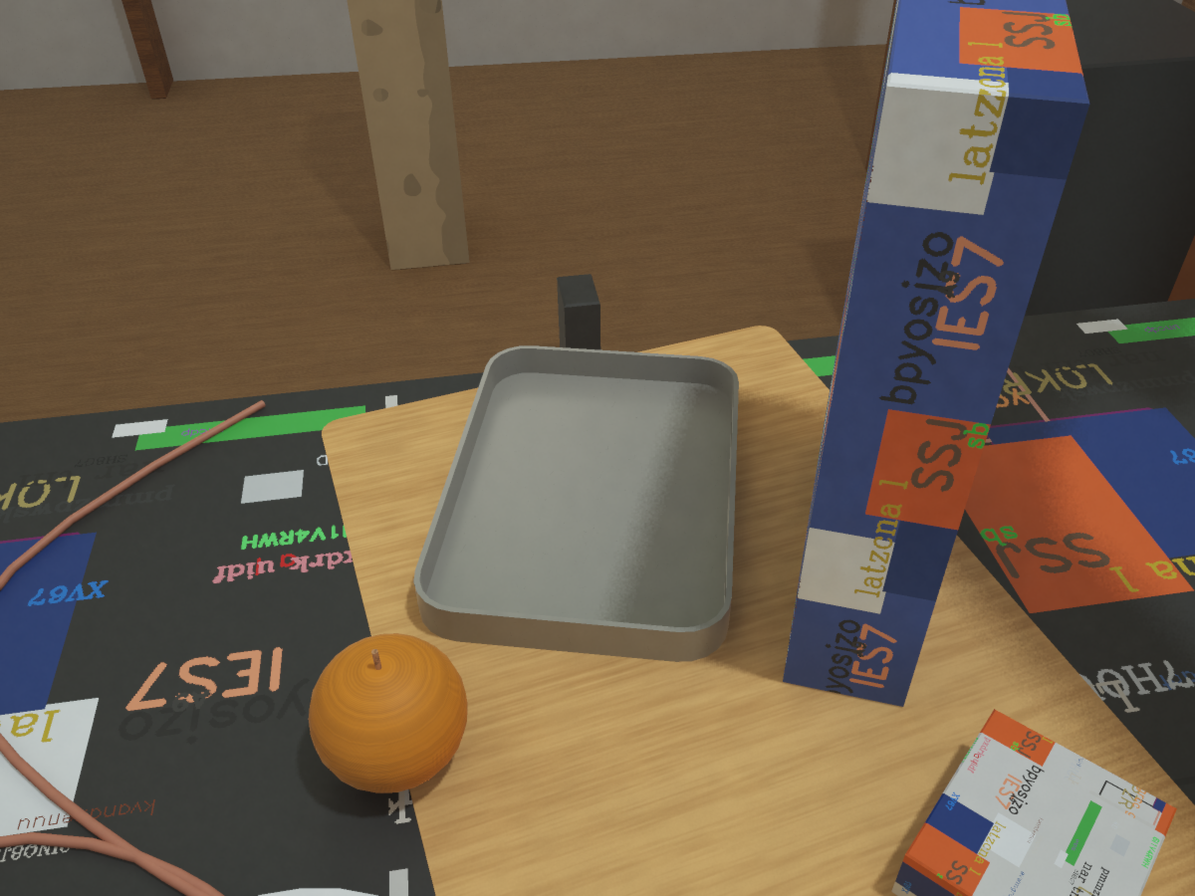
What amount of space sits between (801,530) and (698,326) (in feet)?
6.04

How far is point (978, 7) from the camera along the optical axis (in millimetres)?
337

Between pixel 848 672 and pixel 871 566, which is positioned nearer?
pixel 871 566

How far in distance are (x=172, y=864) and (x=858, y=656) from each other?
11.59 inches

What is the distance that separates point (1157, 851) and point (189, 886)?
364mm

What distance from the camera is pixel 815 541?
409 mm

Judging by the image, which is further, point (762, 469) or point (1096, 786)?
point (762, 469)

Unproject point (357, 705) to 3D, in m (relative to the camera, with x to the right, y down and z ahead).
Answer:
(-0.093, 0.100, 0.398)

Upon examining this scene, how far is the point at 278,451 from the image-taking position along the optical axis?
1.964 ft

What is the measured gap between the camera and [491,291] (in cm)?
247.4

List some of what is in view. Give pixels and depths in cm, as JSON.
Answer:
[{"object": "tray", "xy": [589, 507], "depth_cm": 55.5}]

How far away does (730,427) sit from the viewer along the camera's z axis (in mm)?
605

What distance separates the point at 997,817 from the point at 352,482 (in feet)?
1.20

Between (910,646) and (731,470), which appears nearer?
(910,646)

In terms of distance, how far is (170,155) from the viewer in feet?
10.05

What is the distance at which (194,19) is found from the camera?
11.119 ft

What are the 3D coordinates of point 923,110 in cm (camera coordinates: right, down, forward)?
(9.2, -9.6, 29.1)

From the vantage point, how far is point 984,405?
348mm
